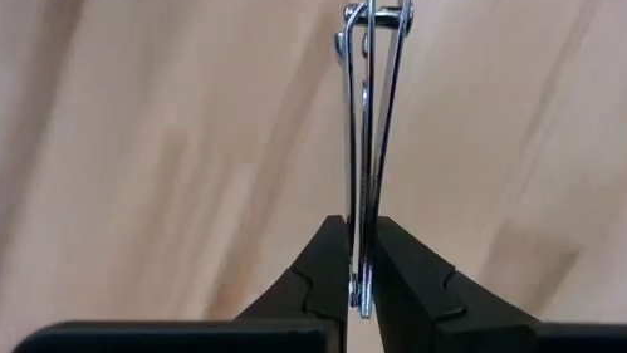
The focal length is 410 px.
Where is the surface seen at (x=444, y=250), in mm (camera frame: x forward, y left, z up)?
(155, -50, -28)

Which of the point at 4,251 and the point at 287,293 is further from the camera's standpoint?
the point at 4,251

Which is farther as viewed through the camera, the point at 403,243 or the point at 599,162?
the point at 599,162

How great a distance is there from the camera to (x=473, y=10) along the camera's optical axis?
0.474 ft

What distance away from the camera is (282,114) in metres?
0.157

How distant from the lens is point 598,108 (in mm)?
143

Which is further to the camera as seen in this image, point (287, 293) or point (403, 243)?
point (403, 243)

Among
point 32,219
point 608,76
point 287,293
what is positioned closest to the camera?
point 287,293

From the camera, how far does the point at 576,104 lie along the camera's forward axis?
0.144 m

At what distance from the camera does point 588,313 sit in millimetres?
152

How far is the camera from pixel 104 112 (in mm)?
164

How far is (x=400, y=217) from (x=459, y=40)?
2.71 inches

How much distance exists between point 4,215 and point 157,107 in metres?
0.084

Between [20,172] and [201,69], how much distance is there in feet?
0.295

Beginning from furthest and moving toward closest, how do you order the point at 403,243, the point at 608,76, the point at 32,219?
the point at 32,219 > the point at 608,76 > the point at 403,243

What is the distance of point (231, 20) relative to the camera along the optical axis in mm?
155

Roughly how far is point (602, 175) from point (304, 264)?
0.128 meters

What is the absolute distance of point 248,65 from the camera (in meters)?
0.156

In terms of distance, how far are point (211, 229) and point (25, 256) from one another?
3.32 inches

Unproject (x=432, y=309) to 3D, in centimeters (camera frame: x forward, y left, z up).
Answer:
(6.1, -1.8, -2.0)

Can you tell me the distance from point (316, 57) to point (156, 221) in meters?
0.092

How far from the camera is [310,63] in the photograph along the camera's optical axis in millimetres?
153

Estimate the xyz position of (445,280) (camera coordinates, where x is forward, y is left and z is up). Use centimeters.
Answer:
(7.0, -2.3, -1.8)
